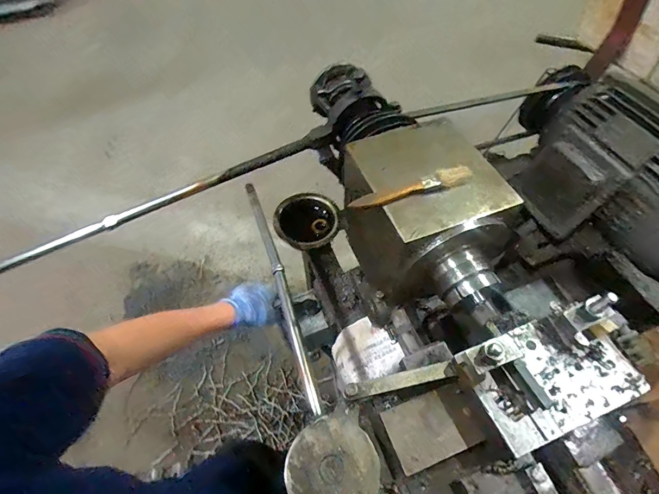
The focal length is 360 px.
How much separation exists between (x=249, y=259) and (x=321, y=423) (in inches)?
50.09

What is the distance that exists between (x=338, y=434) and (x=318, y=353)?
3.161 ft

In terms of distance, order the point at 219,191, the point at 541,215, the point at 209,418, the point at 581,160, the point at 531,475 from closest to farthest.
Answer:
the point at 531,475
the point at 581,160
the point at 541,215
the point at 209,418
the point at 219,191

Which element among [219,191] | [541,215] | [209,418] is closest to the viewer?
[541,215]

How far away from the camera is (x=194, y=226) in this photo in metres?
1.640

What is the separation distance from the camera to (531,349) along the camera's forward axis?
0.419 m

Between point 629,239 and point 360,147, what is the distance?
0.417 meters

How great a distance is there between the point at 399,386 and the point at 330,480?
12.3 cm

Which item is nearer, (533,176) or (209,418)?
(533,176)

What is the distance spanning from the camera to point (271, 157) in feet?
1.974

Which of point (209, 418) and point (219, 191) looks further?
point (219, 191)

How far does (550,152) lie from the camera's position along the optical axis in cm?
55.4

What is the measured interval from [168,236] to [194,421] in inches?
32.10

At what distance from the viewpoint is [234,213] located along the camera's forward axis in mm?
1624

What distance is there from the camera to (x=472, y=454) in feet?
1.326

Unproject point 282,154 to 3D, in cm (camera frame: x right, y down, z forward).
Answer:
(-8.0, -15.6, 60.6)

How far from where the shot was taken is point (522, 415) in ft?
1.248

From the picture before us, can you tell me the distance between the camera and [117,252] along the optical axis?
5.192 feet

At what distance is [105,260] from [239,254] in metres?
0.566

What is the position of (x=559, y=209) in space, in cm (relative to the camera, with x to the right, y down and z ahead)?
(35.2, -5.8, 55.0)

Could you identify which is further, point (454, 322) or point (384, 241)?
point (384, 241)

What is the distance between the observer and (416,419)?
41.6cm

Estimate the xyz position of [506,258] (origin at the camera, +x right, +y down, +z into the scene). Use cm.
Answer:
(33.6, 2.1, 68.2)
